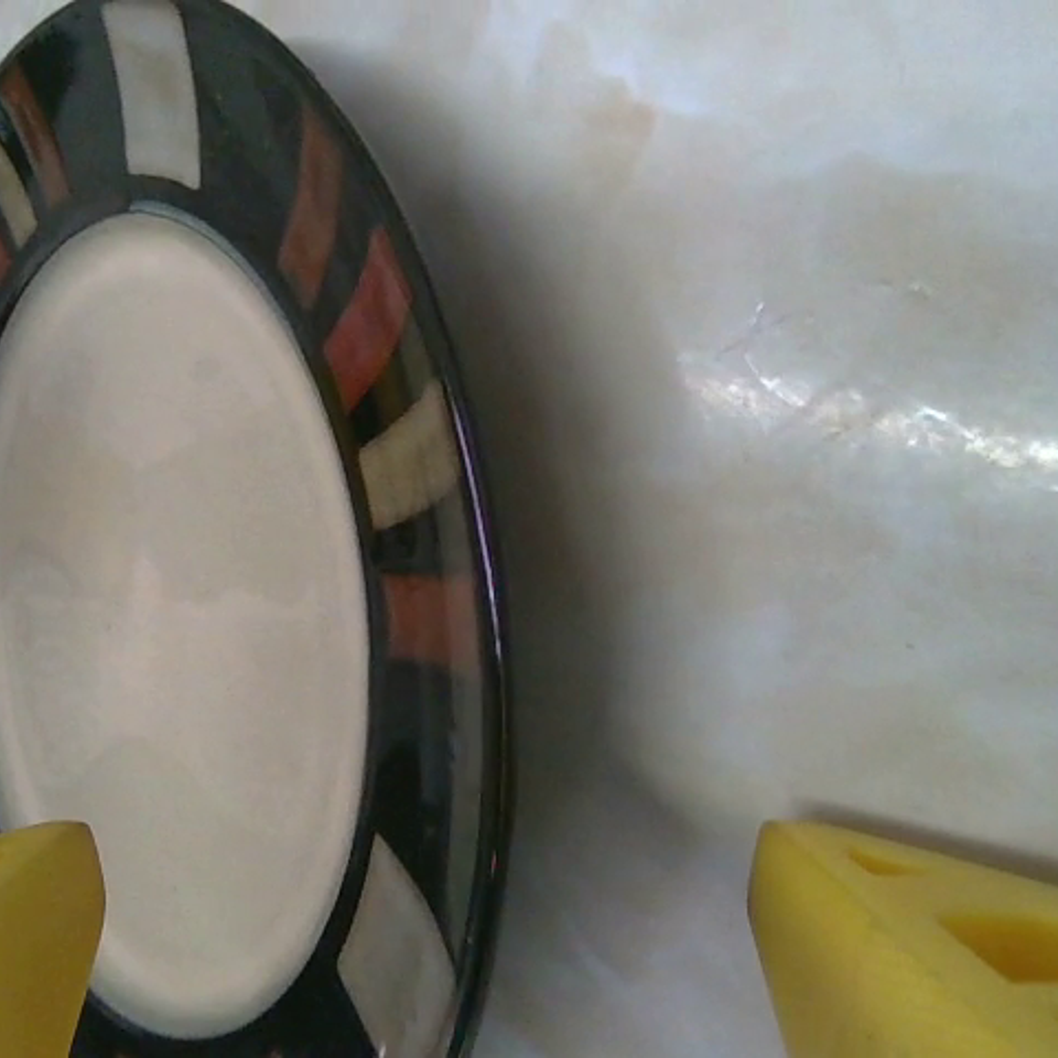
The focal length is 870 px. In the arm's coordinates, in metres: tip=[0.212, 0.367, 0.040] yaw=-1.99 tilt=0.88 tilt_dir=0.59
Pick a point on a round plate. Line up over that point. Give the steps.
Round plate: pixel (148, 153)
Where the gripper would land: (463, 851)
Offset right in the image: about -0.074 m
Offset up in the image: about 0.100 m
Image right, in the arm's axes = (cos(yaw), sin(yaw)) = (cos(-1.99), sin(-1.99)) = (-0.407, -0.913)
Image up, in the arm's axes = (-sin(yaw), cos(yaw)) = (0.913, -0.407)
Move = offset right * image right + offset up * image up = -0.074 * (-0.407, -0.913) + 0.100 * (0.913, -0.407) = (0.121, 0.027) m
Target = tip + move = (0.212, 0.367) + (0.121, 0.027) = (0.333, 0.394) m
Length of the move = sqrt(0.121^2 + 0.027^2) = 0.124 m
Lined up before the move (within 0.02 m)? 0.124 >= 0.02, so no
